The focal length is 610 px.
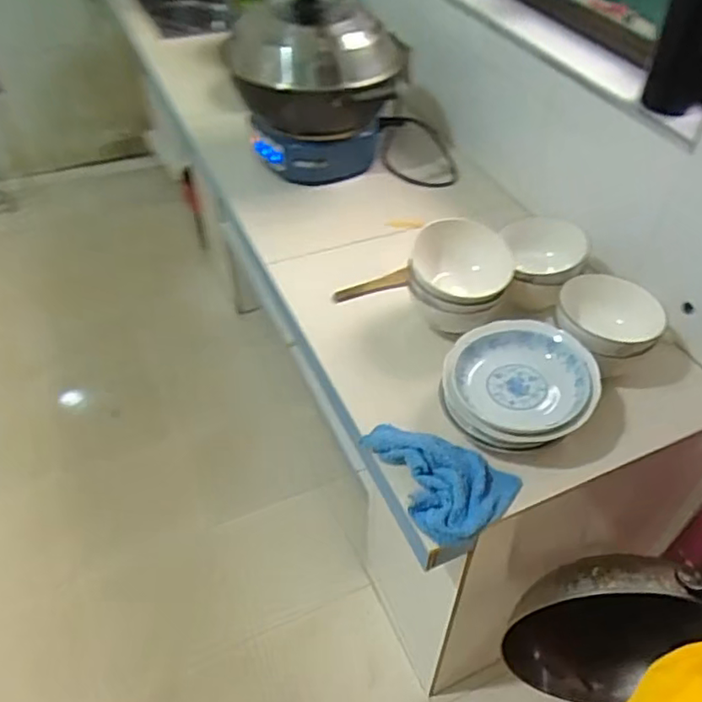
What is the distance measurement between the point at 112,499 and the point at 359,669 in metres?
0.853

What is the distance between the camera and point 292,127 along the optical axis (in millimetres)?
1217

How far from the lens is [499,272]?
1.010 m

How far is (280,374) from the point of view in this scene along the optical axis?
1.902 meters

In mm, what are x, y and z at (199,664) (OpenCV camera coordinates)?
(-319, 663, 1262)

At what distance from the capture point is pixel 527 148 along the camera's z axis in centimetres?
116.4

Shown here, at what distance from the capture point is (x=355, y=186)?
51.59 inches

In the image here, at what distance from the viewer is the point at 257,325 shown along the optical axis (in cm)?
195.6

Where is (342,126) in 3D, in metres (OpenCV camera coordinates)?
(-0.014, -0.432, 1.220)

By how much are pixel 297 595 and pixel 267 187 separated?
896 mm

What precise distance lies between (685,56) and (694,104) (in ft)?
0.224

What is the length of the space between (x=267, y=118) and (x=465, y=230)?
487 millimetres

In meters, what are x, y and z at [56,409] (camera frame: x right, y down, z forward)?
(-0.900, 0.185, 1.929)

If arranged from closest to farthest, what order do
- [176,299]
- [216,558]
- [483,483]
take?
1. [483,483]
2. [216,558]
3. [176,299]

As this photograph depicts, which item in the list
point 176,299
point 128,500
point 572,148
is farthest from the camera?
point 176,299

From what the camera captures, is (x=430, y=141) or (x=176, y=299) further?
(x=176, y=299)

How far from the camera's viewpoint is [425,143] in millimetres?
1375

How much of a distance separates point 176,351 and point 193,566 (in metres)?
0.714

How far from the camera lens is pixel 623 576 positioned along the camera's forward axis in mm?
629

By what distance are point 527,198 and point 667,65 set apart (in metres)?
0.412

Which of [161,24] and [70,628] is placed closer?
[70,628]

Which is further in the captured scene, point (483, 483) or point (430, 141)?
point (430, 141)

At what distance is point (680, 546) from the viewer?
1064mm
